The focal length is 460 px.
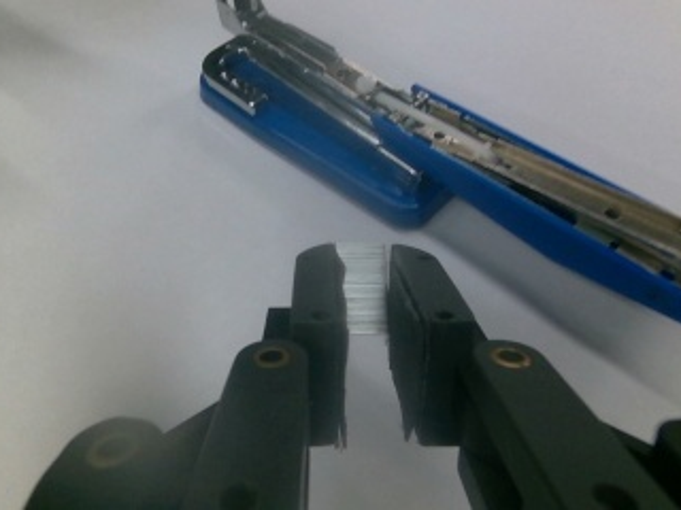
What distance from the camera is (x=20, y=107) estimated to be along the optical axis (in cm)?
22.6

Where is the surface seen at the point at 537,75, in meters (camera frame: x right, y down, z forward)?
(0.093, -0.085, 0.223)

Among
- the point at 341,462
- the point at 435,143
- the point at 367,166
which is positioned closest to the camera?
the point at 341,462

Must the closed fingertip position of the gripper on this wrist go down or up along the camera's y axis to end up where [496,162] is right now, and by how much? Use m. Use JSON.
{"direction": "up", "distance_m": 0.038}

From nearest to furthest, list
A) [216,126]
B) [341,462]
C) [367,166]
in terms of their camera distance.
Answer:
[341,462] < [367,166] < [216,126]

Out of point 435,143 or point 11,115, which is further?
point 11,115

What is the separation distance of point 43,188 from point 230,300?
0.107 meters

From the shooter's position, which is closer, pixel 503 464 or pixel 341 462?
pixel 503 464

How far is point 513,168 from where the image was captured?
0.146 m

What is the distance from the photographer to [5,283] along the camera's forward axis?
170 mm

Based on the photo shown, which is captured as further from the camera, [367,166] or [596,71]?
[596,71]

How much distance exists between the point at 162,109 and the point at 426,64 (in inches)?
5.17

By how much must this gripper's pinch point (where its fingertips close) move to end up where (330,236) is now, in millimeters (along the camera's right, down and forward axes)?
(-8, -15, 63)

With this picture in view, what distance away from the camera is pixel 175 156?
0.203 m

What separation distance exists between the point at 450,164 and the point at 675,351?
0.301ft

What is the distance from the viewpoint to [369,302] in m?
0.092

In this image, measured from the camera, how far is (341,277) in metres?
0.091

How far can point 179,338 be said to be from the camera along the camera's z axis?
15.6cm

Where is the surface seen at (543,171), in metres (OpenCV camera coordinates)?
(0.062, -0.026, 0.144)

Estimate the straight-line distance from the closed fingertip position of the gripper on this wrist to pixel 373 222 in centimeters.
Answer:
7.0

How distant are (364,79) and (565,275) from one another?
4.00 inches

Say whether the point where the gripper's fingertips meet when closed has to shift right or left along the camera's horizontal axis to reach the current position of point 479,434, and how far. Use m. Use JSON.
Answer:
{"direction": "right", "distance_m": 0.017}

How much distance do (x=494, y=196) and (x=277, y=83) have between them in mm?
104

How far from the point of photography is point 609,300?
15.9 cm

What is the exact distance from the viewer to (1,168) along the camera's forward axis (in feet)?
0.667

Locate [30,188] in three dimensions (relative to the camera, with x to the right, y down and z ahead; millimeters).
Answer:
(-136, -30, 196)

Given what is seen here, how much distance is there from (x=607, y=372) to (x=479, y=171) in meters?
0.074
